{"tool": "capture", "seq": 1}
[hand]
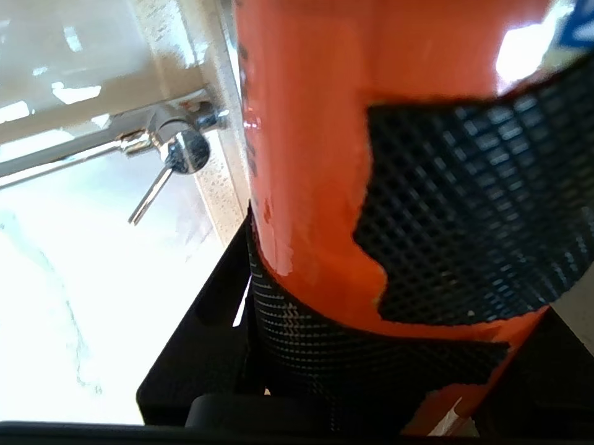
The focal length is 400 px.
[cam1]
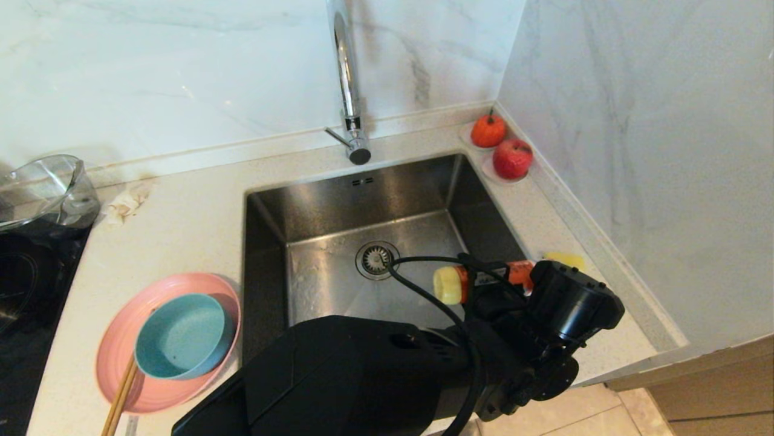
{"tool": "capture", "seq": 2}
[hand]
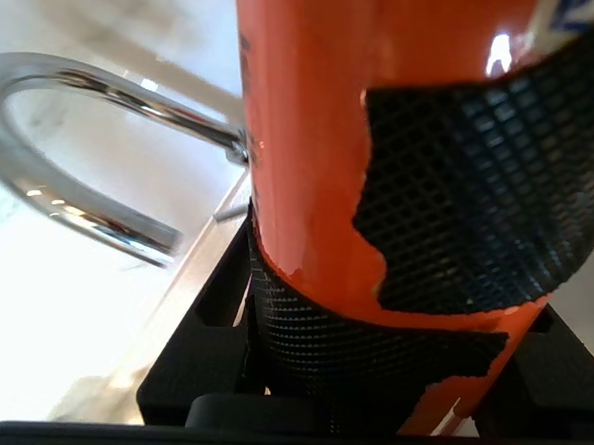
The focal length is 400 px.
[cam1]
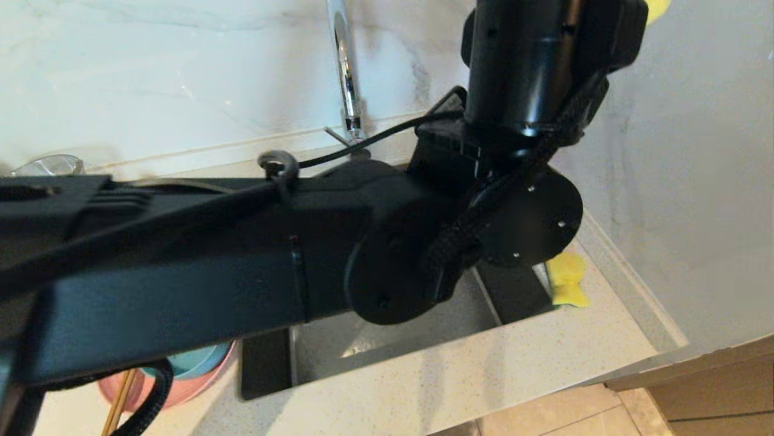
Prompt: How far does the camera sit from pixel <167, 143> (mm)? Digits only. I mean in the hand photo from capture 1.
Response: 375

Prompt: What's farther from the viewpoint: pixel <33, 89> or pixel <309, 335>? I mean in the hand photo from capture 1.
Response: pixel <33, 89>

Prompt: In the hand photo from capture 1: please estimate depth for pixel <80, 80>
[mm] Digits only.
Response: 431

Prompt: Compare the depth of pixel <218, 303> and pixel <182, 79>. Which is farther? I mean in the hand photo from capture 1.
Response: pixel <182, 79>

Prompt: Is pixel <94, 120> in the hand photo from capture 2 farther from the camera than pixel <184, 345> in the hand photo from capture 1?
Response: Yes.

